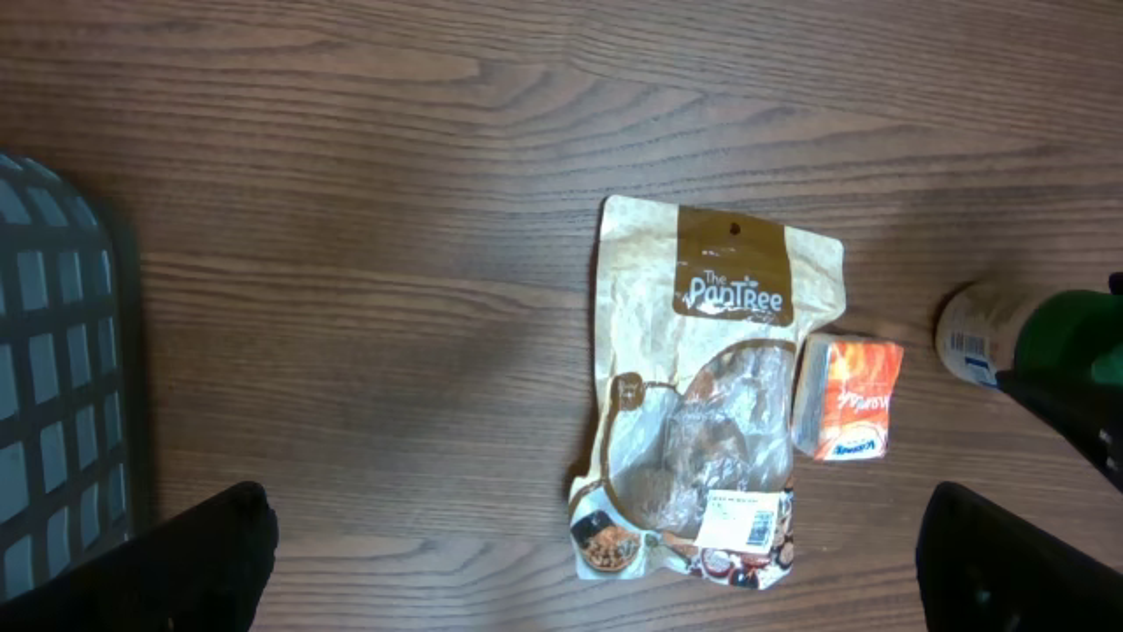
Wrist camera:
Query: Someone sees this photo directly on a screen. Which half, left or right, should they look at to find the orange packet near x=851, y=366?
Result: right
Query: If the camera pans right, does the orange packet near x=851, y=366 leave the frame later or earlier than whatever is at the centre right now?
Result: later
